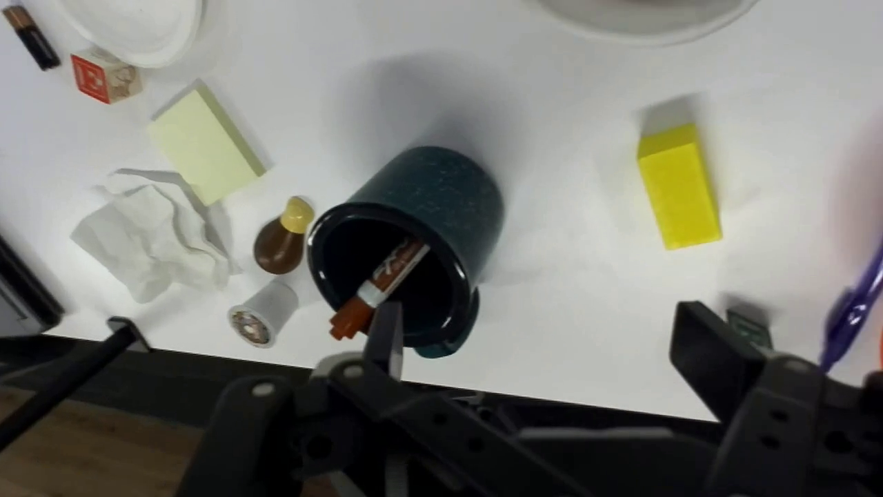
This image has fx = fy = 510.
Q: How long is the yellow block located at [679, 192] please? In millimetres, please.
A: 64 mm
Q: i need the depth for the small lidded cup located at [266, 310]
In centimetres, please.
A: 44.4 cm
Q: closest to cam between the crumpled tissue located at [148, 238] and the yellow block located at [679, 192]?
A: the yellow block
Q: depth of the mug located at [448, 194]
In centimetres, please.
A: 29.0 cm
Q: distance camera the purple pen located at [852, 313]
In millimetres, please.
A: 293 mm
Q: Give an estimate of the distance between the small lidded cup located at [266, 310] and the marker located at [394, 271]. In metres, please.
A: 0.192 m
